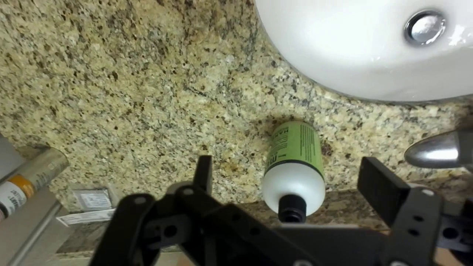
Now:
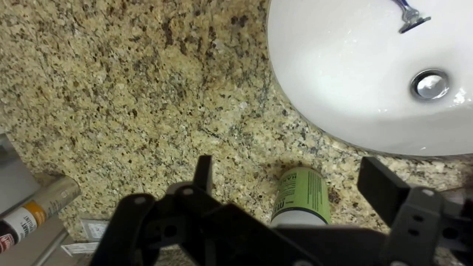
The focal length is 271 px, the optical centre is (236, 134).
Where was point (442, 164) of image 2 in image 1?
[436, 107]
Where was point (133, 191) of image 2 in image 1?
[122, 159]
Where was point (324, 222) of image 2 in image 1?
[317, 173]
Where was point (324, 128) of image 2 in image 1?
[315, 79]
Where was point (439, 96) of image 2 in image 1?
[434, 39]
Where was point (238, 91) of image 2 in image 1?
[223, 43]
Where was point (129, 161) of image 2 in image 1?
[115, 127]
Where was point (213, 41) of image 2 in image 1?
out of view
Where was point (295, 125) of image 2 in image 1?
[286, 76]
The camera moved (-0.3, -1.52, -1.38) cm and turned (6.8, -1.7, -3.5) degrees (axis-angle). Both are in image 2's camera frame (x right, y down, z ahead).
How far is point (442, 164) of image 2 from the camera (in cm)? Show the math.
Match in image 1: (436, 107)
Lens distortion: small
Without the rotation = (436, 107) rotated by (-6.8, 1.7, 3.5) degrees = (449, 152)
Disparity in y = 152 - 164 = -12 px
Pixels from centre = 152 - 134 = 18 px
Depth = (focal length * move down - pixels from centre * move ahead) / disparity = (271 * (-1.52) - 18 * (-1.38)) / (-12) = (-411.92 - (-24.84)) / (-12) = -387.08 / (-12) = 32.3 cm
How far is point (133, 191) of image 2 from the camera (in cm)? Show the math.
Match in image 1: (122, 159)
Lens distortion: small
Without the rotation = (122, 159) rotated by (-6.8, 1.7, 3.5) degrees = (127, 185)
Disparity in x = 127 - 133 = -6 px, too small to triangulate
Depth by eye ~ 49.1 cm
